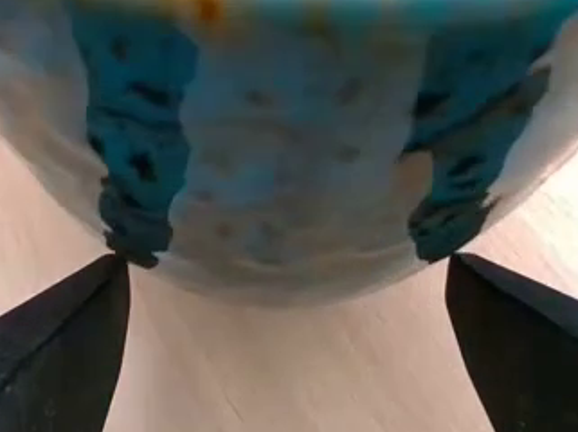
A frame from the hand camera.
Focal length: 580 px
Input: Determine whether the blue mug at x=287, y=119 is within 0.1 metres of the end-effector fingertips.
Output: Yes.
